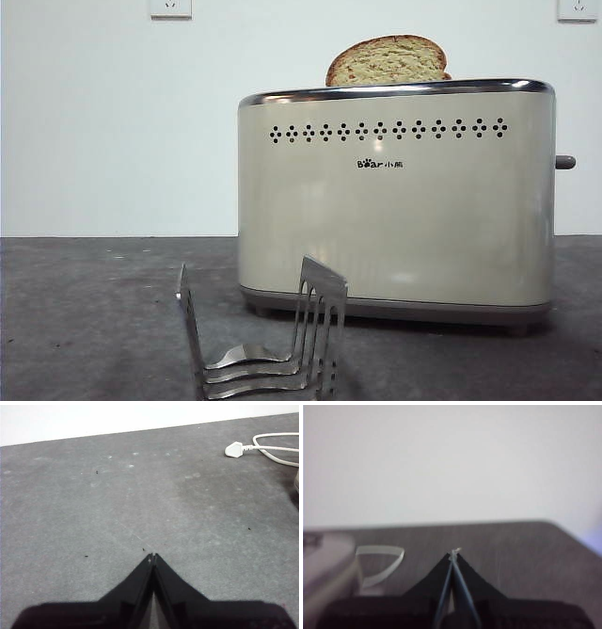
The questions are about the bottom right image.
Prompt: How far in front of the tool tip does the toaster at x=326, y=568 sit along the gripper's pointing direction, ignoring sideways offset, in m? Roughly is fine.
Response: Estimated 0.06 m.

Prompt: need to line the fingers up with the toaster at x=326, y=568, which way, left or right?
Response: Should be left.

